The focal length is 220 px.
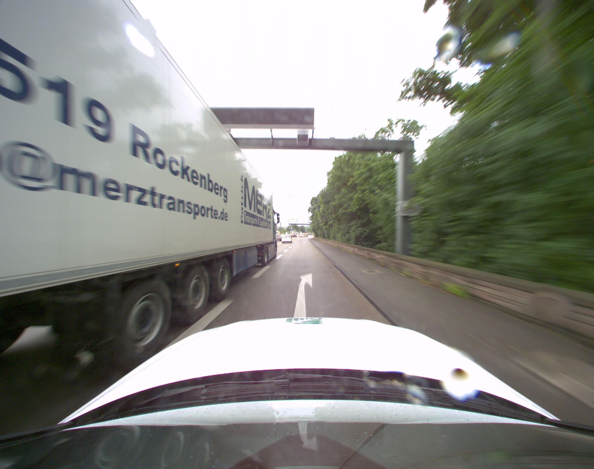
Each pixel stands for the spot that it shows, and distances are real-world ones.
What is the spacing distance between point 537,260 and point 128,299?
6.25 meters

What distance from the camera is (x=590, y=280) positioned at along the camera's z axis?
10.9 ft

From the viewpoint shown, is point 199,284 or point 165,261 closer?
point 165,261

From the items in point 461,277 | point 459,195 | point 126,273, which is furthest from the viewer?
point 459,195

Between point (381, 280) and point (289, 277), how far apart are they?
121 inches

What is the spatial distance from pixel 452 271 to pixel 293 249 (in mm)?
17006

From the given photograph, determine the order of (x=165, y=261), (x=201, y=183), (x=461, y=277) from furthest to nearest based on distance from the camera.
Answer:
1. (x=461, y=277)
2. (x=201, y=183)
3. (x=165, y=261)

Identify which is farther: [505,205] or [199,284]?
[505,205]

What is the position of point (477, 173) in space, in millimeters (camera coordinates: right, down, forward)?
(4477, -1512, 5652)

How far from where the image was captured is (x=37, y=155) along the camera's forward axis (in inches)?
59.8

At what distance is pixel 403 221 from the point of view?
950 cm

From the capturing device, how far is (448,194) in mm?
6393

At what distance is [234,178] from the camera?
5.91 metres

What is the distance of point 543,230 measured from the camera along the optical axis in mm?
3823

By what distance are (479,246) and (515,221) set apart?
3.22 feet

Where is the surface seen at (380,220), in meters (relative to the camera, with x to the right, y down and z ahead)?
(5.11, -0.83, 14.32)

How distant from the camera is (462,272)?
495cm

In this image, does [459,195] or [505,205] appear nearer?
[505,205]

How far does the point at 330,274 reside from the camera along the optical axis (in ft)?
27.8

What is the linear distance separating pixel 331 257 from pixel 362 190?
4.89 metres

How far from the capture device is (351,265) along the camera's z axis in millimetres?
10172

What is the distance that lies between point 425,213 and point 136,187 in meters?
9.80

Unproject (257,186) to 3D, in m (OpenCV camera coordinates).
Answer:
(-1.74, -1.85, 8.88)
